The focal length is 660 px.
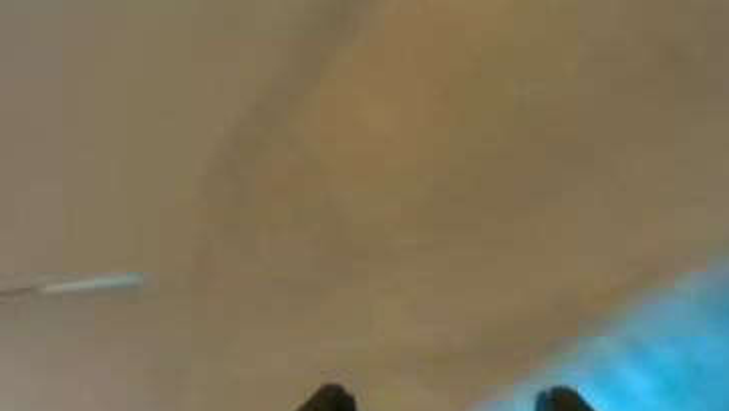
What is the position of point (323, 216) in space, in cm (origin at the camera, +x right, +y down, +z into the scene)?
(-1.9, 0.5, 32.4)

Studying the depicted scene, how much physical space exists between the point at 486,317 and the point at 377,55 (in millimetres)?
122

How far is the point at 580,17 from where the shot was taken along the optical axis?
0.545 feet

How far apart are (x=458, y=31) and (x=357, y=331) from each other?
0.14m

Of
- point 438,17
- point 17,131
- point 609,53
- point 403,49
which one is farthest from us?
point 17,131

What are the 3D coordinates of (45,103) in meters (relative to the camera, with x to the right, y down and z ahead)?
(-0.173, -0.056, 0.378)

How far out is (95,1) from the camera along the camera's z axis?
0.29 m

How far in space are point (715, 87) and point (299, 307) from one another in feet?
0.85

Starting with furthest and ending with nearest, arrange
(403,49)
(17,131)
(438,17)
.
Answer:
(17,131) > (403,49) > (438,17)

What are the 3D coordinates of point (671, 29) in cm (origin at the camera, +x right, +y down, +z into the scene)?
(7.0, -4.0, 14.0)

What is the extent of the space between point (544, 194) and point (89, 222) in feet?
1.71

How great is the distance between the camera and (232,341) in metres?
0.47

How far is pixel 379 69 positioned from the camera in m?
0.27

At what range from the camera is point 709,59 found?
132mm

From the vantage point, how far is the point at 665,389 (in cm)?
14.3

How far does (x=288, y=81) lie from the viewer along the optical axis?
14.35 inches

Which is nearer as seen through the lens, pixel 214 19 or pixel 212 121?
pixel 214 19

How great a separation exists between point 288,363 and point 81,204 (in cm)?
27.9

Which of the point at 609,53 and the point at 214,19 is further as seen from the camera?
the point at 214,19

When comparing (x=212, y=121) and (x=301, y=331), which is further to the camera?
(x=212, y=121)

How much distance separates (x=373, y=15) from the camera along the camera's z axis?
0.896 ft

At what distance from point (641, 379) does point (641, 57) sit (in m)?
0.08

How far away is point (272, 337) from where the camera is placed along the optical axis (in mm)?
391
